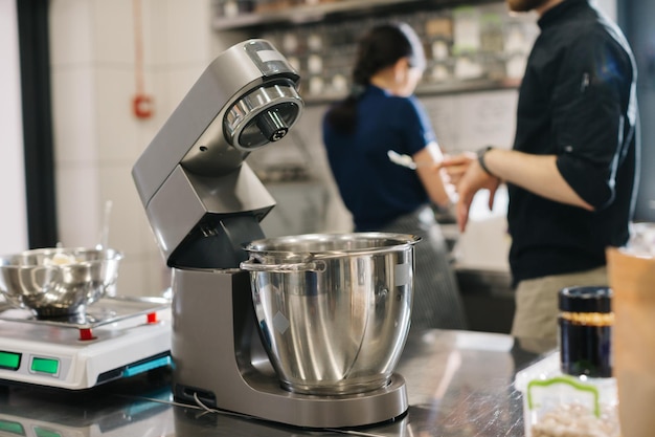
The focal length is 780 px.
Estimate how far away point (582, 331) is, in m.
1.05
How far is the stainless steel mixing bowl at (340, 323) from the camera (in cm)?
90.0
